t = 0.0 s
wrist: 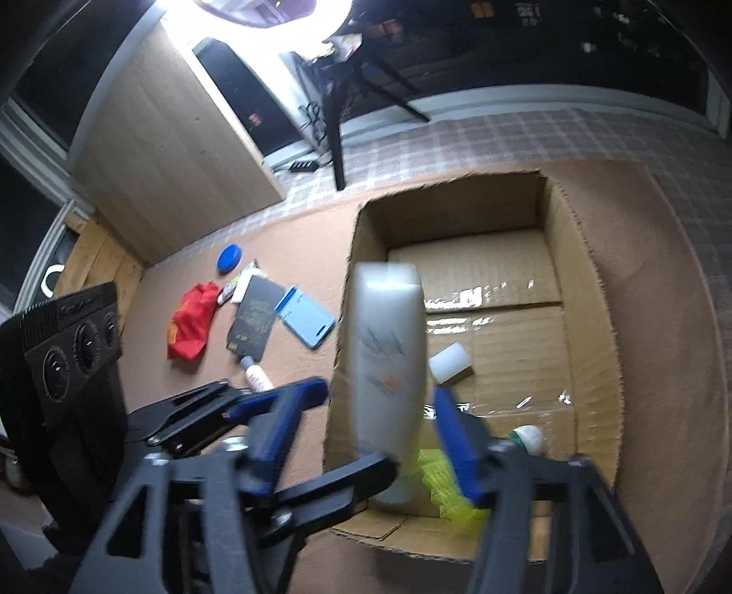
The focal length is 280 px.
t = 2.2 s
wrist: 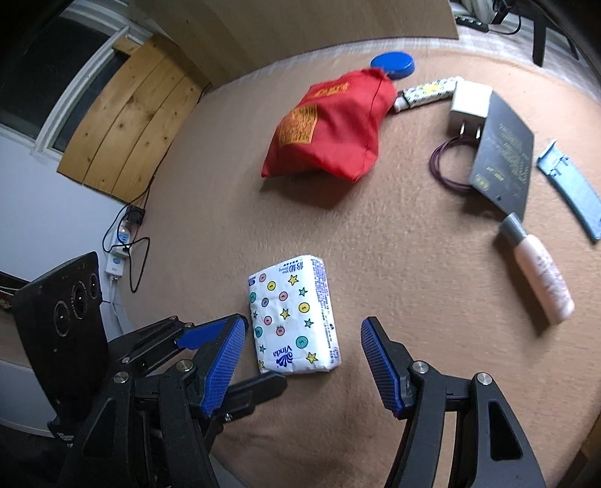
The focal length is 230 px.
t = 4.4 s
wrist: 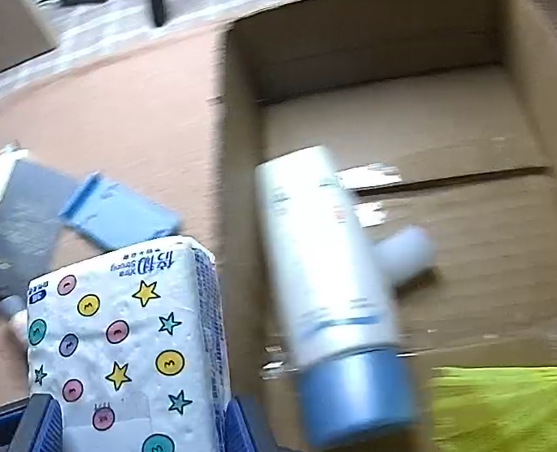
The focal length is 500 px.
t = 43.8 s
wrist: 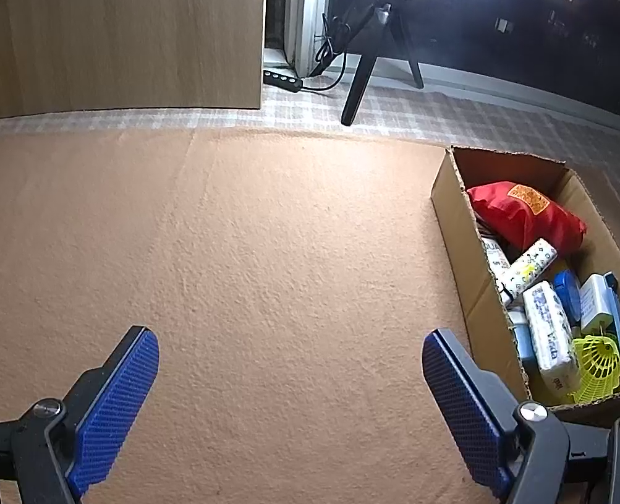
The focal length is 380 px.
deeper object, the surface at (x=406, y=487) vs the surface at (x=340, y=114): the surface at (x=340, y=114)
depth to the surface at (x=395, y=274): 32.6 cm
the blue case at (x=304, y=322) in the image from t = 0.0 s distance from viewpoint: 28.7 cm
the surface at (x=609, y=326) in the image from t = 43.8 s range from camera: 26.3 cm
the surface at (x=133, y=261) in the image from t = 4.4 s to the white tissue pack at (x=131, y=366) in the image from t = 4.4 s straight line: 2.7 cm
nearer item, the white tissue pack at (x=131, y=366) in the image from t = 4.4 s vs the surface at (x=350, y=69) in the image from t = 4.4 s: the white tissue pack at (x=131, y=366) in the image from t = 4.4 s
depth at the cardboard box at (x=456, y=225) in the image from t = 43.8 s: 32.0 cm
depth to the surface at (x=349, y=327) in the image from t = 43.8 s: 29.1 cm
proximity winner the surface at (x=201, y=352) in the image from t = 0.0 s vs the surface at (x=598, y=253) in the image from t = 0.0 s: the surface at (x=598, y=253) in the image from t = 0.0 s
